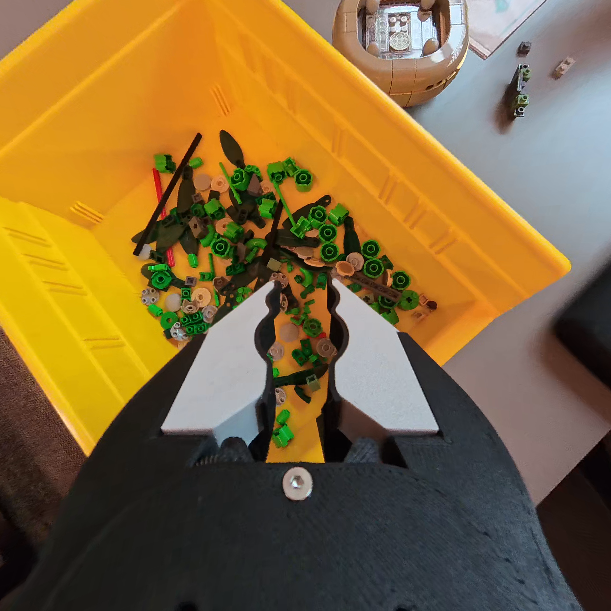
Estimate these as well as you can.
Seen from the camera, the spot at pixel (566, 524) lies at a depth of 27.0 centimetres.
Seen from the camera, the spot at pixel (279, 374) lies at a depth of 20.9 centimetres.
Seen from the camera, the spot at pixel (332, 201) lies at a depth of 22.2 centimetres.
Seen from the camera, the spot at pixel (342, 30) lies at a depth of 18.6 centimetres.
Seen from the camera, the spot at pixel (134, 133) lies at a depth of 20.6 centimetres.
